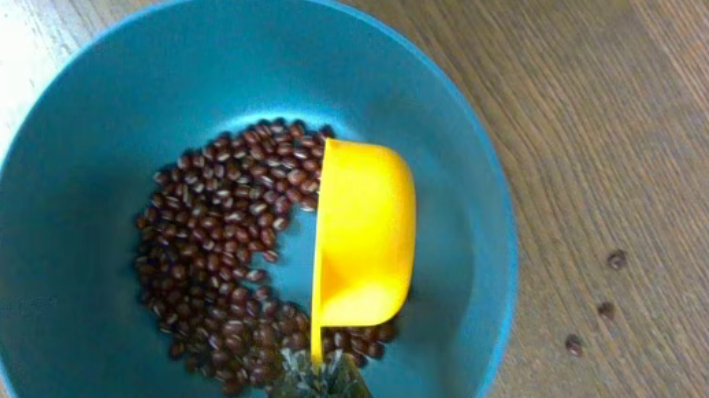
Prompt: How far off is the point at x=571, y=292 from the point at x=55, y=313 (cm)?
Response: 23.2 cm.

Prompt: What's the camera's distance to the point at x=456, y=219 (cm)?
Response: 17.4 cm.

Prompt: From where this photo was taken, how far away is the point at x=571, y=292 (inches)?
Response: 9.0 in.

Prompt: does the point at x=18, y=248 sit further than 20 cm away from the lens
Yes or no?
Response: No.

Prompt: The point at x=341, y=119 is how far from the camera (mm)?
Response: 197 mm.

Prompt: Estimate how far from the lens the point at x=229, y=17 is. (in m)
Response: 0.149 m.

